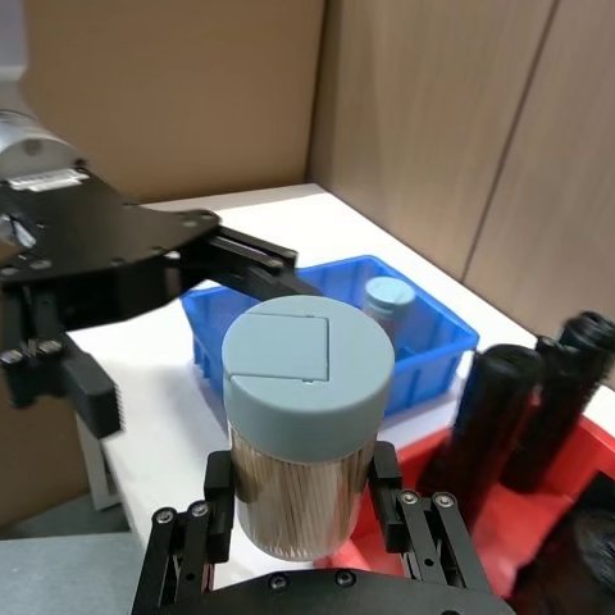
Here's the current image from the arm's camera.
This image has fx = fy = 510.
In real life, the jar is about 3 in long.
The camera sees the jar at a depth of 5 in.
